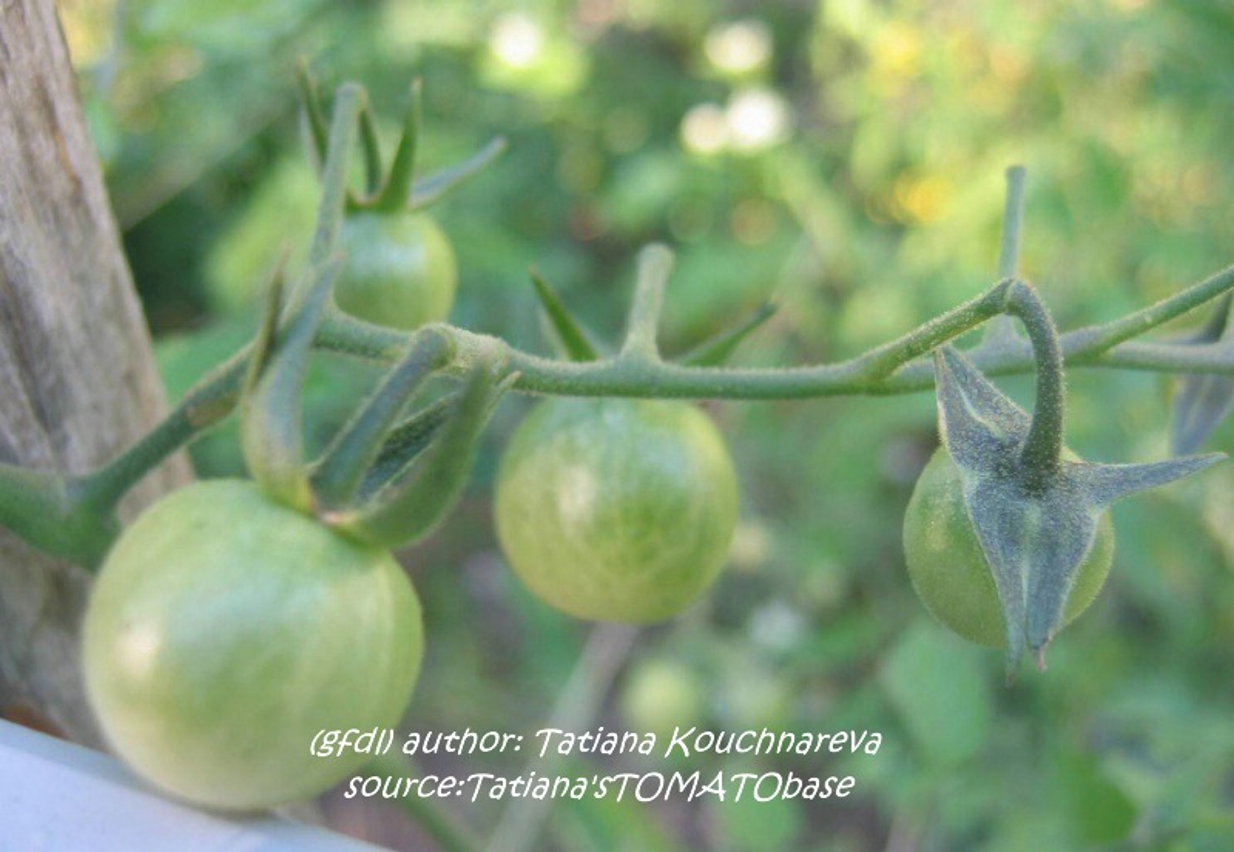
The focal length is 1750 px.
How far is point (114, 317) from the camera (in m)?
0.149
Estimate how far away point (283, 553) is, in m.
0.115
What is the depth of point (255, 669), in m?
0.112
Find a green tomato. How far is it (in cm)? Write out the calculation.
Position in the image: (246, 647)
Edges: (85, 644), (421, 647)
Span in the image = sqrt((421 - 85)**2 + (647 - 644)**2) = 336 px
Real span ~ 2.2 cm
Depth = focal length * real span / span in the image = 1750 * 2.2 / 336 = 11.5 cm
